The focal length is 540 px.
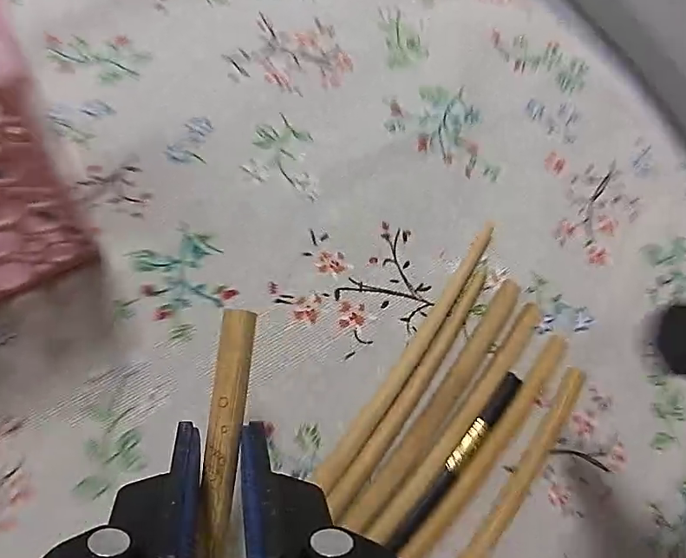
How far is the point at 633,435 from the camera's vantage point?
17.8cm

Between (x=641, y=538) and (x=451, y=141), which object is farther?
(x=451, y=141)

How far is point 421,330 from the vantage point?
0.575ft

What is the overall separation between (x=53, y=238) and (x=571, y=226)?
19.4 cm

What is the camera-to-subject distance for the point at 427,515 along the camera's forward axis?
0.503 ft

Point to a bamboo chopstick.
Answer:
[231,376]

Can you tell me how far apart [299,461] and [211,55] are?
168 mm

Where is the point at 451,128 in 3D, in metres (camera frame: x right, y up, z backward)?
(0.047, 0.062, -0.215)

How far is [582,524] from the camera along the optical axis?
162 millimetres

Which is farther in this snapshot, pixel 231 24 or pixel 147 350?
pixel 231 24

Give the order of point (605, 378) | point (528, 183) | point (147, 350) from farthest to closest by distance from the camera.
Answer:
1. point (528, 183)
2. point (605, 378)
3. point (147, 350)

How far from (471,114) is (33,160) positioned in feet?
0.570

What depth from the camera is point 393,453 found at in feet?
0.522

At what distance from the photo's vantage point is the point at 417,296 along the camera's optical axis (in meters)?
0.182

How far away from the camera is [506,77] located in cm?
23.3

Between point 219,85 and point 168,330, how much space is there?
10.6cm

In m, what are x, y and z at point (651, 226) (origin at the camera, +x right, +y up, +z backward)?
(0.144, 0.025, -0.216)

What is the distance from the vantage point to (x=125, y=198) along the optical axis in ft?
0.592
